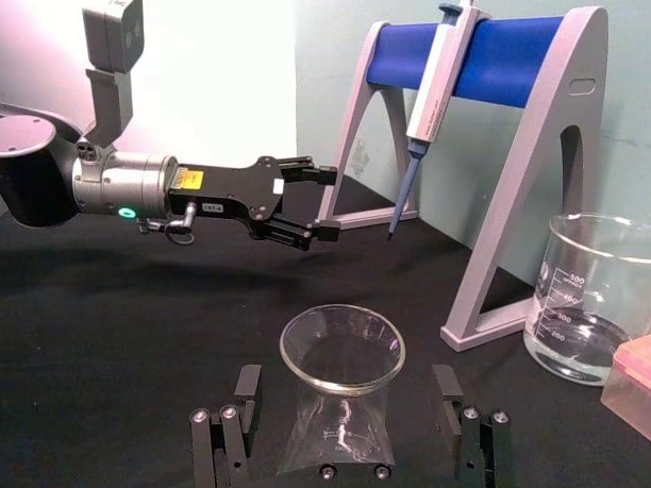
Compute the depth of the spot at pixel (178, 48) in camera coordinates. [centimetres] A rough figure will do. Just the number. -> 92
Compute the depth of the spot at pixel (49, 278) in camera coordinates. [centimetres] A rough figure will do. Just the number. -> 47
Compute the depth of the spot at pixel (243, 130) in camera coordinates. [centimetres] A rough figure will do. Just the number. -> 105
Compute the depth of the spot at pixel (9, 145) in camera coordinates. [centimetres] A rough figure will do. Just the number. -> 32
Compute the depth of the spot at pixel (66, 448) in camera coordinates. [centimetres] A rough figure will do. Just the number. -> 27
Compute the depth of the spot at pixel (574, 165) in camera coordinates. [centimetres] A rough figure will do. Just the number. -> 35
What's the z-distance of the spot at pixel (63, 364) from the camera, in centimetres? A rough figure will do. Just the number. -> 35
